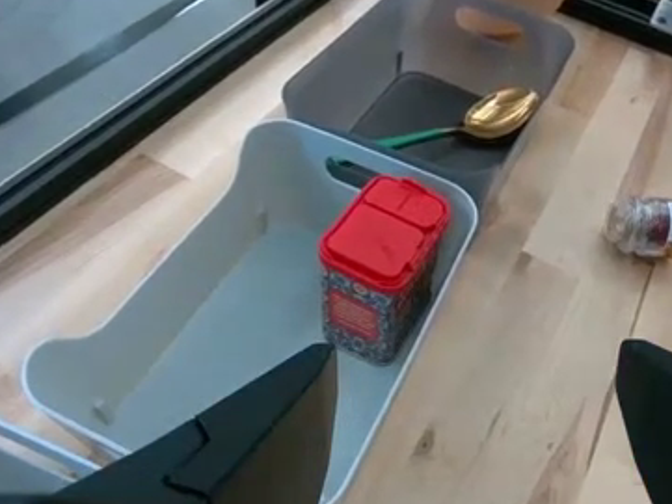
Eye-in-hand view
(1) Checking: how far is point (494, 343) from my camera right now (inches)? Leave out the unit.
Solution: 14.0
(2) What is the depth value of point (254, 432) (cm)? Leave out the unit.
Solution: 7.4
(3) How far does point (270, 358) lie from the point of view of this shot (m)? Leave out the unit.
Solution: 0.347
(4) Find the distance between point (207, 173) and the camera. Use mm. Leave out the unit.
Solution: 437
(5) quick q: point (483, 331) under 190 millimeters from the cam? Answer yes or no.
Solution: no
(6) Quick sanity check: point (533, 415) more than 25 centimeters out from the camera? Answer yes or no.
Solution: yes
